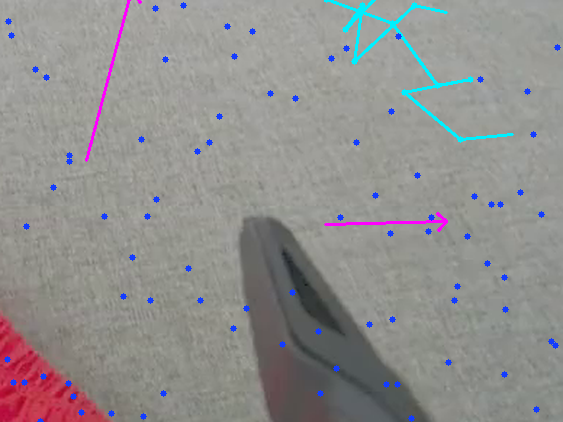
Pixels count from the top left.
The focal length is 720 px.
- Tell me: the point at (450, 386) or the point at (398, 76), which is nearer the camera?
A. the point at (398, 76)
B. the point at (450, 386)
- B
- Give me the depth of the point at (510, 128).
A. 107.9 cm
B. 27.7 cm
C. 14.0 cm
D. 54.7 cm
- B
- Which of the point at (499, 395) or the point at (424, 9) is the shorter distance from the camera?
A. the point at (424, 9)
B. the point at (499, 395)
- B
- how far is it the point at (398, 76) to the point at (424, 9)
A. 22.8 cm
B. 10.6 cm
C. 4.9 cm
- C
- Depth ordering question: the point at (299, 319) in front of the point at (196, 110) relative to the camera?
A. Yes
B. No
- A
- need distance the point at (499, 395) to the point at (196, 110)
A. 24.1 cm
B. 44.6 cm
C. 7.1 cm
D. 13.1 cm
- D
